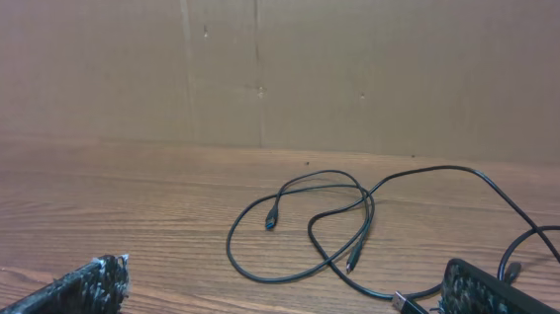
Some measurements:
Point to the cardboard wall. It may not be in the frame, in which case answer 'None'.
(291, 59)

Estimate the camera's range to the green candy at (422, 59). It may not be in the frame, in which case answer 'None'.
None

How far is the surface at (483, 307) from where the picture was taken?
76 mm

